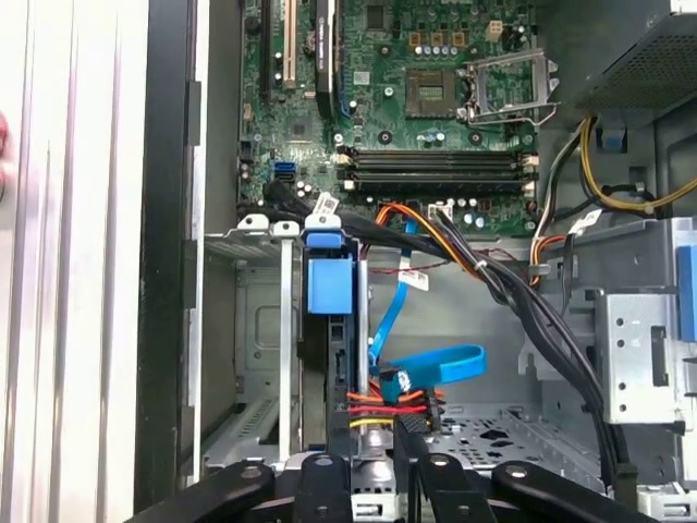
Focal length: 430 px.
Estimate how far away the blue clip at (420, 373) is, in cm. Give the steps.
Physical size: about 5.5 cm
Edges: (381, 386), (484, 352)
Apparent size = sqrt((484 - 381)^2 + (386 - 352)^2) = 108 px
Depth = focal length * physical size / apparent size = 430 * 5.5 / 108 = 21.9 cm
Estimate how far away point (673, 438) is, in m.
0.207
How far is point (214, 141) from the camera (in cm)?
27.4
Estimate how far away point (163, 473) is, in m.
0.188
